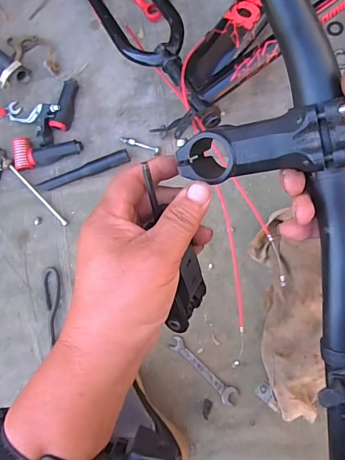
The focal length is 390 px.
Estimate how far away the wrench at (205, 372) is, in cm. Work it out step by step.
Edges: (172, 339), (234, 402)
Actual size across the view: about 15.9 cm
Size in pixels = sqrt((234 - 172)^2 + (402 - 339)^2) = 88 px
Distance = focal length * actual size / size in pixels = 390 * 15.9 / 88 = 70.5 cm
